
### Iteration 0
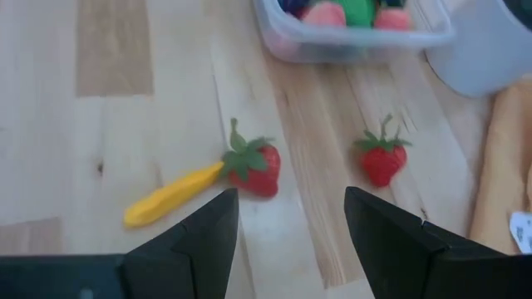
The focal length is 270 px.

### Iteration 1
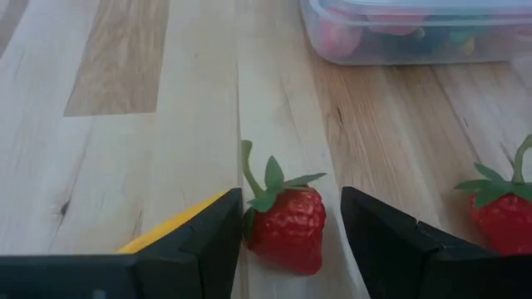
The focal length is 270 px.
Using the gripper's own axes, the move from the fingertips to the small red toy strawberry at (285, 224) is 0.004 metres left, 0.000 metres down and 0.018 metres back.
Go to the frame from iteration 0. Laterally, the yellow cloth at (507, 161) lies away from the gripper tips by 0.213 metres right.
